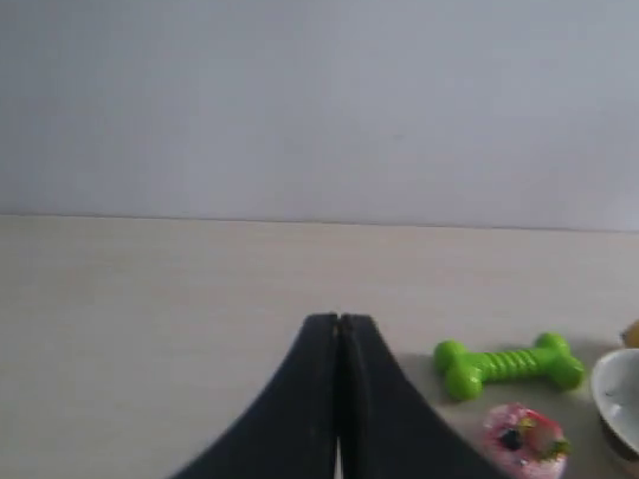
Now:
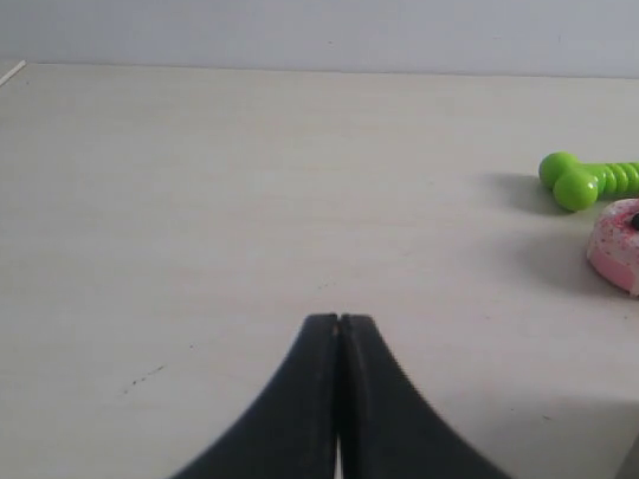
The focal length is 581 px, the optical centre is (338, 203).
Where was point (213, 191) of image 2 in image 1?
[136, 388]
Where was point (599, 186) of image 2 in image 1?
[482, 376]
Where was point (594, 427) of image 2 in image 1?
out of view
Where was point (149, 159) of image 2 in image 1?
[73, 347]
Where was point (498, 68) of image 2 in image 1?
[405, 219]
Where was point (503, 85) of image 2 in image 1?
[408, 239]
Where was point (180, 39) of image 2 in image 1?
[106, 195]
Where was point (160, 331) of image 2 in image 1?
out of view
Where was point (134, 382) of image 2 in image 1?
out of view
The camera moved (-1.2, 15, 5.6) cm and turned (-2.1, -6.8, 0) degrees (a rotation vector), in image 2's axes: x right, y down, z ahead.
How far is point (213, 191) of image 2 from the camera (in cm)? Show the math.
Match in image 1: (136, 388)
Lens distortion: small
Without the rotation = (136, 388) rotated by (2.1, 6.8, 0) degrees = (212, 359)
Disparity in y = 359 - 191 = 168 px
Pixels from centre = 359 - 203 = 156 px
Depth = (focal length * move down - pixels from centre * move ahead) / disparity = (581 * 15 - 156 * 5.6) / 168 = (8715 - 873.6) / 168 = 7841.4 / 168 = 46.7 cm
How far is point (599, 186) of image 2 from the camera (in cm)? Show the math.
Match in image 1: (482, 376)
Lens distortion: small
Without the rotation = (482, 376) rotated by (2.1, 6.8, 0) degrees = (556, 359)
Disparity in y = 359 - 186 = 173 px
Pixels from centre = 359 - 203 = 156 px
Depth = (focal length * move down - pixels from centre * move ahead) / disparity = (581 * 15 - 156 * 5.6) / 173 = (8715 - 873.6) / 173 = 7841.4 / 173 = 45.3 cm
